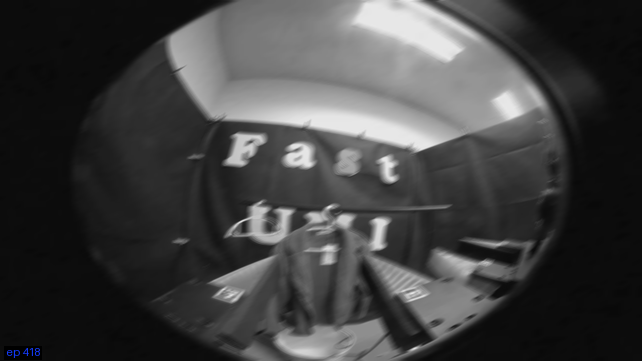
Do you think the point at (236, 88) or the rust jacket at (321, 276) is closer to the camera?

rust jacket at (321, 276)

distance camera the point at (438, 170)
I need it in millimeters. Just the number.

1012

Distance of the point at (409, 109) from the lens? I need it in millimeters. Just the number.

2036

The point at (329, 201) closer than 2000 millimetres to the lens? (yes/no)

Yes.

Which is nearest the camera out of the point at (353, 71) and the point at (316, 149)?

point at (316, 149)

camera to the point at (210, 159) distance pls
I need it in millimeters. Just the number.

1056

